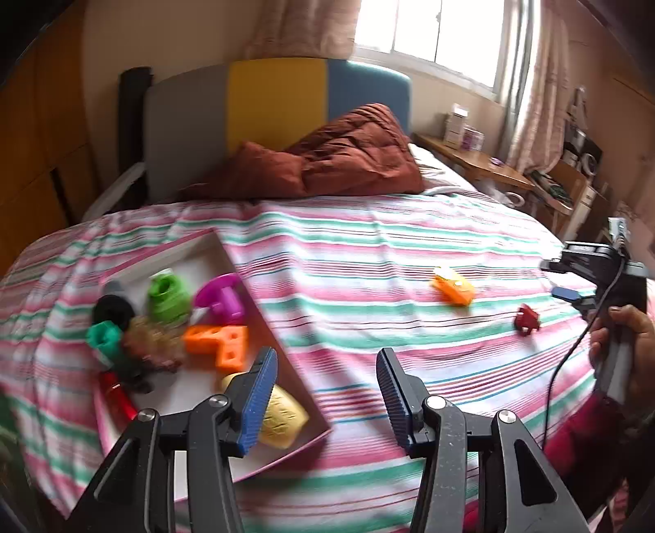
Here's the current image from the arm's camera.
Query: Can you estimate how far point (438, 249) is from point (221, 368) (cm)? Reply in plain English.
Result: Roughly 36 centimetres in a straight line.
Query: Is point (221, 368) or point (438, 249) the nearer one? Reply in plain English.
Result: Point (221, 368) is the nearer one.
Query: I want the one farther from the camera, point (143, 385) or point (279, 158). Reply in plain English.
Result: Looks like point (279, 158).
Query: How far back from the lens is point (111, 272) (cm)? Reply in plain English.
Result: I'd say 25 centimetres.
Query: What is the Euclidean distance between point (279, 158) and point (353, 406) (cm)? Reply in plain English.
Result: Roughly 41 centimetres.
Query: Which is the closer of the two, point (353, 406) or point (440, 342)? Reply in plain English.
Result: That would be point (353, 406).
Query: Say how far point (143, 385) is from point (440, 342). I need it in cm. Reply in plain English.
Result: Straight line: 31 centimetres.
